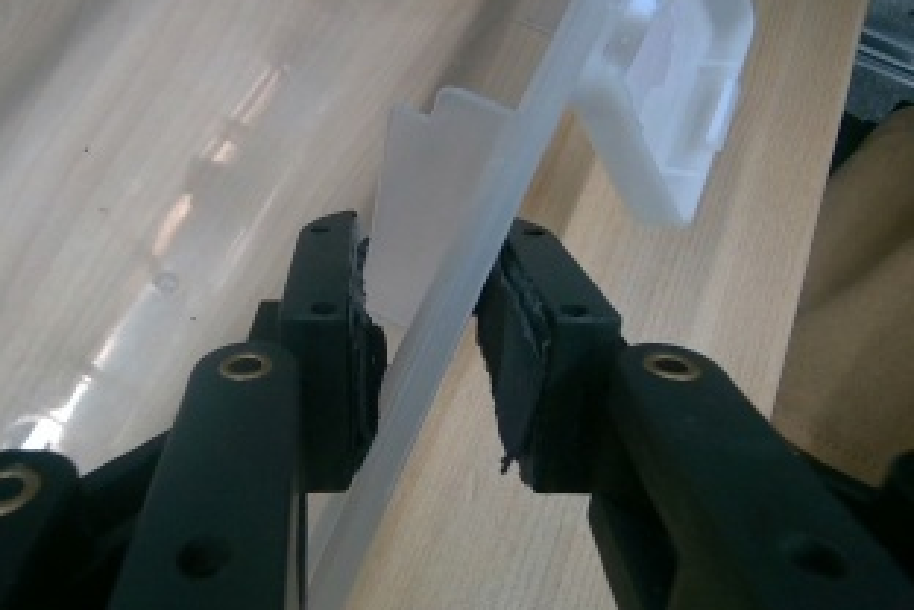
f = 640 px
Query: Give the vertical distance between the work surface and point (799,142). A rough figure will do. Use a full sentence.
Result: Relative to the work surface, the height of point (799,142) is 0cm.
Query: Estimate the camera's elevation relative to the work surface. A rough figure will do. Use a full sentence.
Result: The camera is 17cm above the work surface.
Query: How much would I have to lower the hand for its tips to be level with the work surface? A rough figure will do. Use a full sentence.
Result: The fingertips are 7cm off the work surface.
